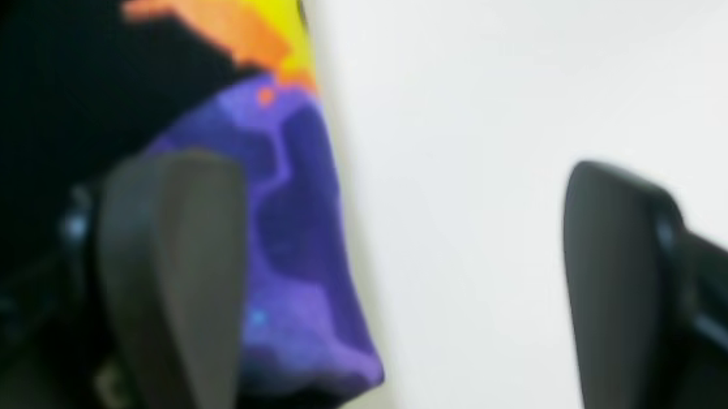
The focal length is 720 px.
Seen from the camera, the spot at pixel (492, 228) lies at a depth of 23 centimetres.
The distance of the spot at pixel (0, 358) from the spot at pixel (448, 321) is about 16 centimetres.
From the spot at pixel (419, 224) to the spot at pixel (375, 306) it is 3 centimetres.
Of the two, the spot at pixel (671, 21) and the spot at pixel (375, 306), the one nearest the camera is the spot at pixel (375, 306).
Measured from the camera, the spot at pixel (0, 358) is 7 centimetres away.
The spot at pixel (410, 232) sits 23 centimetres from the camera.
The distance from the camera to the spot at pixel (419, 224) is 23 centimetres.
The actual distance between the spot at pixel (492, 228) and the spot at pixel (671, 21) is close to 11 centimetres.
